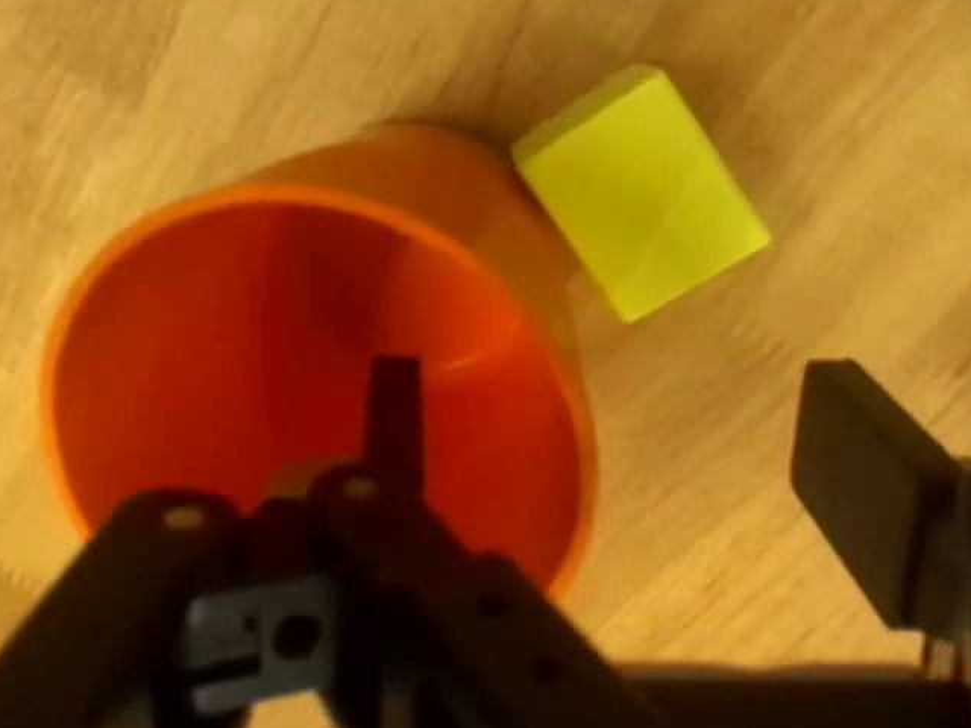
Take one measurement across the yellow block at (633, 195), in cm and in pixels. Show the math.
Real size ≈ 2.8 cm
Edges: (567, 239), (712, 145)
Size in the image = sqrt((712 - 567)^2 + (239 - 145)^2) = 173 px
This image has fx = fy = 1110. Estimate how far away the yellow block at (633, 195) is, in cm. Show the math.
Depth = focal length * real size / size in the image = 1110 * 2.8 / 173 = 18.0 cm
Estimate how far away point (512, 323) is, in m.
0.228
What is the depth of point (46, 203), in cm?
24.2
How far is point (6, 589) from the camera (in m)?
0.285
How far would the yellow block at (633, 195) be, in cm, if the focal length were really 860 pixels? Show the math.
Depth = focal length * real size / size in the image = 860 * 2.8 / 173 = 13.9 cm
